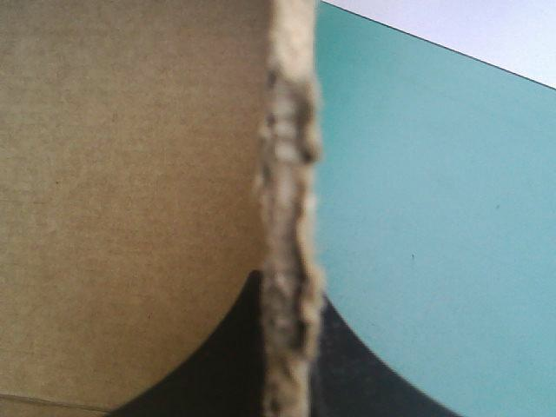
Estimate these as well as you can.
- Estimate the extra distance from the camera to the spot at pixel (446, 226) compared with the spot at pixel (207, 367). Use meters.
- 0.308m
- What's the camera's distance to the spot at pixel (347, 228), in meters?
- 0.386m
- Range to the spot at pixel (513, 227), in meters?
- 0.376m
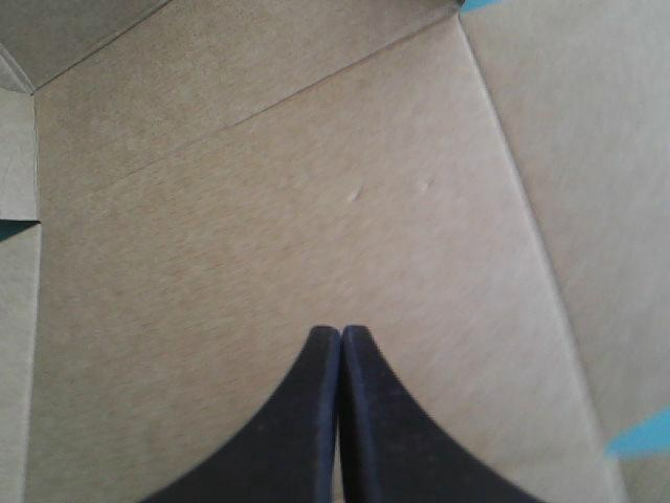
- Estimate the extra distance from the camera to the spot at pixel (22, 312) compared with the spot at pixel (377, 430). Use meters.
- 0.237m
- What's the camera's distance to the spot at pixel (282, 397), in meters?
- 0.086m
- Range to the spot at pixel (412, 420), in meters?
- 0.080m
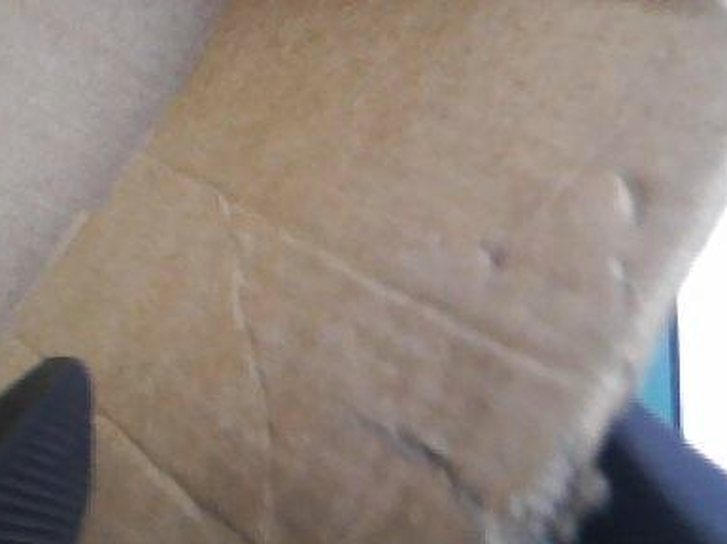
- Estimate the extra distance from the camera to the spot at pixel (693, 346) compared with the spot at pixel (552, 456). Use meters.
- 0.142m
- What's the camera's distance to the spot at pixel (40, 418), in meters?
- 0.101m
- Range to the spot at pixel (556, 454), in meters?
- 0.096m
